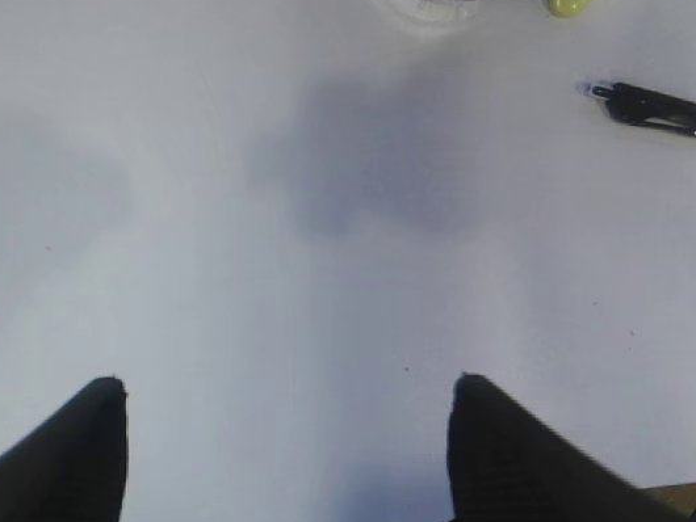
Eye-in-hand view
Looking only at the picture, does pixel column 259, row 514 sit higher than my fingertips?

No.

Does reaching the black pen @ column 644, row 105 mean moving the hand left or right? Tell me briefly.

Right for the black pen @ column 644, row 105.

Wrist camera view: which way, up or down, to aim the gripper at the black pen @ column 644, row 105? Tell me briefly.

I'd say up.

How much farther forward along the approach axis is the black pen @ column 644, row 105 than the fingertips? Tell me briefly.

186 mm from the fingertips.

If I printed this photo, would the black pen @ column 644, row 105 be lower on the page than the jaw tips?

No.

